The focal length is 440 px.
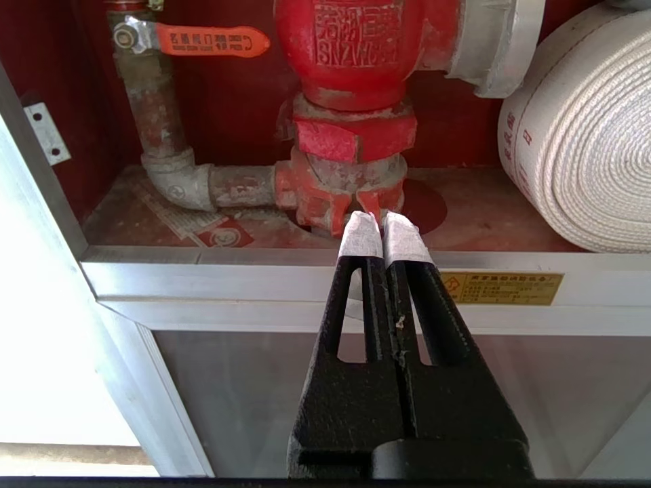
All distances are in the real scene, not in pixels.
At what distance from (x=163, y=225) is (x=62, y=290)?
99mm

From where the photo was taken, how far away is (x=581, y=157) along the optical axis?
31.1cm

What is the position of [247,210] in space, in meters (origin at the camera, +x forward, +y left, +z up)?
(0.433, 0.075, 0.033)

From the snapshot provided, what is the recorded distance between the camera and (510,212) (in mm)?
413

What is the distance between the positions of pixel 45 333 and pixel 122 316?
20.00 inches

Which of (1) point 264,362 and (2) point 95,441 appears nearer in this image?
(1) point 264,362

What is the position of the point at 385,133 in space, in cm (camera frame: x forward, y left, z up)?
(32.9, -4.6, 8.3)

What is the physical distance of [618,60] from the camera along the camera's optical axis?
0.268 m

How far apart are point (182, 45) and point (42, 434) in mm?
1149

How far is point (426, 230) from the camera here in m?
0.400

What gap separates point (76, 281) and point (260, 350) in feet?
0.552

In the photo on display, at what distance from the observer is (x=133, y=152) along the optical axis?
18.73 inches

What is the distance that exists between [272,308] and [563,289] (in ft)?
0.789

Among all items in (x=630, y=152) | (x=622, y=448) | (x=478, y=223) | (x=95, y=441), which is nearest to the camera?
(x=630, y=152)

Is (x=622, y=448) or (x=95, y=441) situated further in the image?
(x=95, y=441)

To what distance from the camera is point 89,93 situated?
404 mm

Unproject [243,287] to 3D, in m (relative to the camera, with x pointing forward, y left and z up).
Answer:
(0.367, 0.068, -0.036)

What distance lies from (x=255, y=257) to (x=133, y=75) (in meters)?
0.164

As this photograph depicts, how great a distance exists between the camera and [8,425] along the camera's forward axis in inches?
41.66

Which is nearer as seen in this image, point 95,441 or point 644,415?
point 644,415

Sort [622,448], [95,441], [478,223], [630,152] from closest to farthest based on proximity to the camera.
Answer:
[630,152], [478,223], [622,448], [95,441]

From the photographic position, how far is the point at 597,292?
1.119ft

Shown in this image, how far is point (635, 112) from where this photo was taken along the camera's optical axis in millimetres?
286
